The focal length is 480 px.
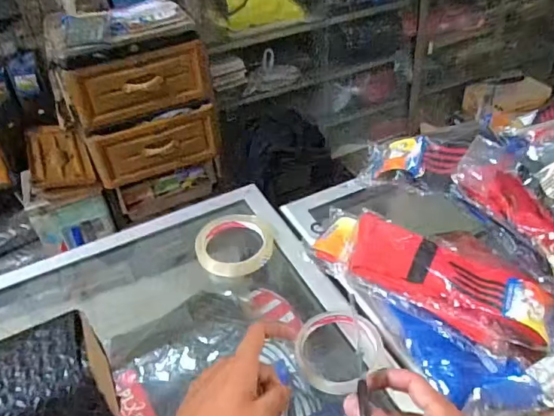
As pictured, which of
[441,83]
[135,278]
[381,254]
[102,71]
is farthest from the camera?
[441,83]

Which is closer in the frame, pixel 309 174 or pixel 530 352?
pixel 530 352

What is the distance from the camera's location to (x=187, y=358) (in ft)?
1.896

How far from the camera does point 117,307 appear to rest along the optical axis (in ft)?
6.778

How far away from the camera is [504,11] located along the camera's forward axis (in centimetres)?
233.0

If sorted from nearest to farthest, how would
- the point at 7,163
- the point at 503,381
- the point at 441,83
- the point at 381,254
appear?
1. the point at 503,381
2. the point at 381,254
3. the point at 7,163
4. the point at 441,83

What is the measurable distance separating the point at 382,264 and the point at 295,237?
4.76 inches

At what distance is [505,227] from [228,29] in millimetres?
1412

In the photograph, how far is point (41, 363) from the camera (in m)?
0.400

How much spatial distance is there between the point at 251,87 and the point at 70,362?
157.3 cm

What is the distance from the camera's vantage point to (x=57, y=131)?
71.46 inches

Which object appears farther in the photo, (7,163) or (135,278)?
(135,278)

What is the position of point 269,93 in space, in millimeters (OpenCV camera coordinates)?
(-31, -443, 1884)

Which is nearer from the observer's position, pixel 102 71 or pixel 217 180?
pixel 102 71

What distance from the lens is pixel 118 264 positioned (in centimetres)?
204.9

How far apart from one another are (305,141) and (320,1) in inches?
20.09

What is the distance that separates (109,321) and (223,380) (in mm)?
1802

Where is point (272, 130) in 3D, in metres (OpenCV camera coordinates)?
(-0.016, -0.292, 1.827)

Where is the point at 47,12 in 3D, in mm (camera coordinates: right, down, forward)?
(-773, -656, 1647)

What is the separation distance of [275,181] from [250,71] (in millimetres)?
422

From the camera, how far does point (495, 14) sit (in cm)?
230.8

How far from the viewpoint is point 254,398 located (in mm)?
403

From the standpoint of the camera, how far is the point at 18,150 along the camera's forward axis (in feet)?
5.801
